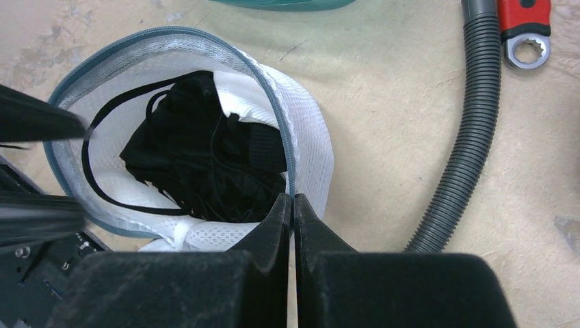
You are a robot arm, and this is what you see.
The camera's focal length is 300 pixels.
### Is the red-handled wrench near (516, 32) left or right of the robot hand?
right

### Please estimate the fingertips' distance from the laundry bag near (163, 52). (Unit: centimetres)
about 10.4cm

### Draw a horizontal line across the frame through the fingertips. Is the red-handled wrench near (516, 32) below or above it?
above

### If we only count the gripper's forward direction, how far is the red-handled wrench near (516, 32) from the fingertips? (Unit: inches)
about 5.9in

